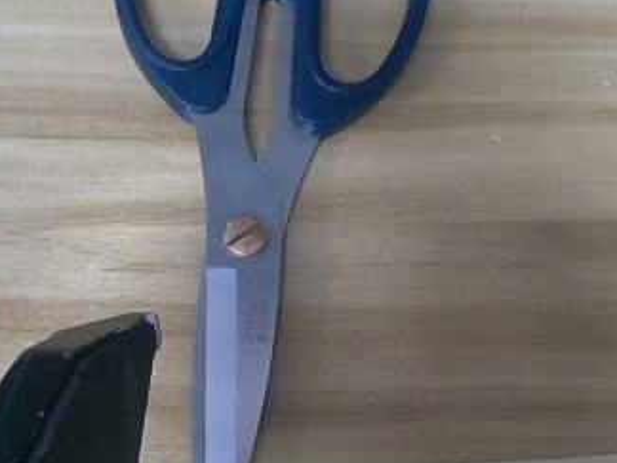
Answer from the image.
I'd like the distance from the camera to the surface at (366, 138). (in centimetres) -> ~19.1 centimetres
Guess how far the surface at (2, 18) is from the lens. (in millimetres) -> ~189 millimetres
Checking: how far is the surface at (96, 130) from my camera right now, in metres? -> ~0.182 metres
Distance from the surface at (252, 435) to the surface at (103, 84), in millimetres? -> ~93 millimetres
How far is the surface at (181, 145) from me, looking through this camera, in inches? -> ~7.2 inches
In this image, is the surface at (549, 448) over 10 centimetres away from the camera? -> yes
